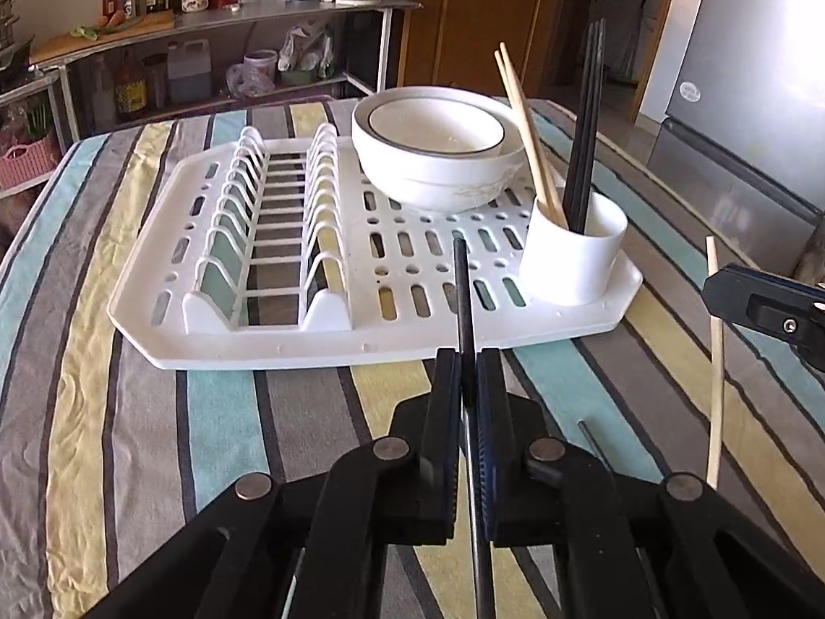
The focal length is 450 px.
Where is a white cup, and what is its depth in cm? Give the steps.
Location: (567, 266)
Opposite edges: (526, 236), (615, 258)
Size in the image = √((615 - 526)² + (258 - 236)²) = 92 px
Actual size ≈ 6.4 cm
Distance = focal length · actual size / size in the image = 450 · 6.4 / 92 = 31.3 cm
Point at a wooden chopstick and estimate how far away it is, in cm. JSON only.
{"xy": [542, 178], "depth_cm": 31.1}
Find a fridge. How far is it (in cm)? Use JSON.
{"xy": [800, 22], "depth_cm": 67.3}
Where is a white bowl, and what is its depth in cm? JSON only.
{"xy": [418, 178], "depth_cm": 32.8}
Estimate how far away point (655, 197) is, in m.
0.499
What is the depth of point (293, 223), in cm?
34.2
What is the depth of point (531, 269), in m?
0.319
